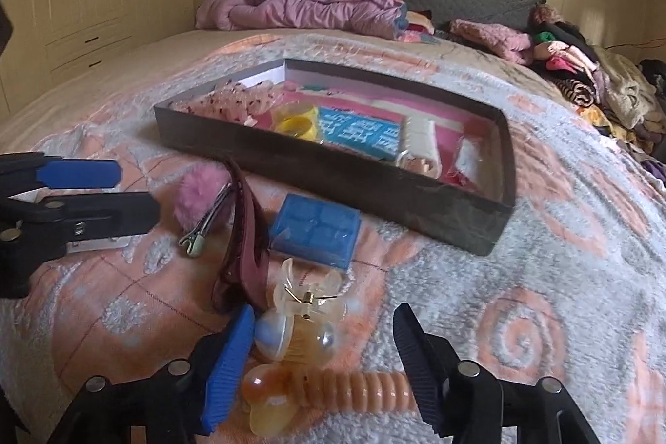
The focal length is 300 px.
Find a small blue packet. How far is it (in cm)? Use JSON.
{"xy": [314, 230], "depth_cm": 14.8}
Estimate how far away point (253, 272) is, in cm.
13.4
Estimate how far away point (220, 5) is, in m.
1.17
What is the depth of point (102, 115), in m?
0.34
